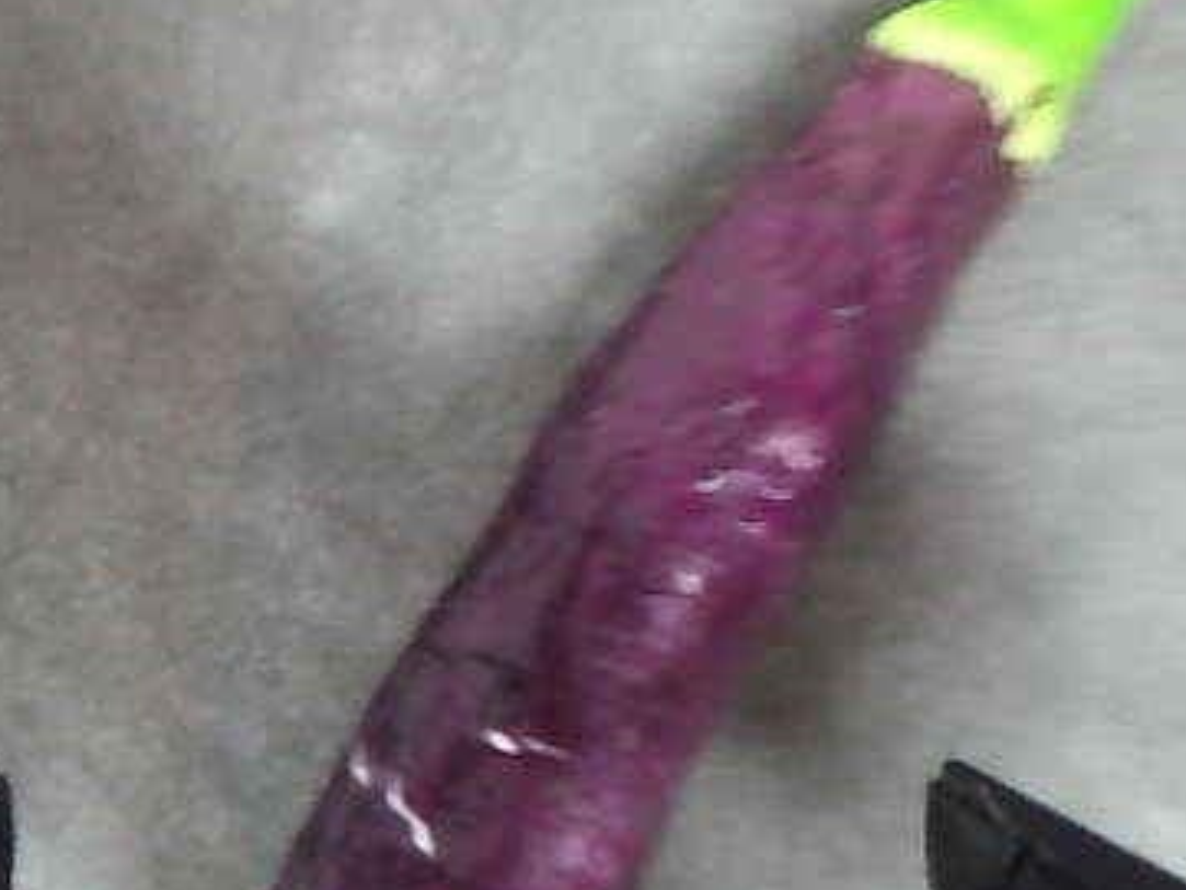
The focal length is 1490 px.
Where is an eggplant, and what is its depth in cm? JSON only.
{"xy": [635, 628], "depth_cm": 16.2}
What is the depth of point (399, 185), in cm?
20.6
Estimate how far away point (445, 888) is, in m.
0.16
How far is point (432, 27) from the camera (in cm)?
20.6
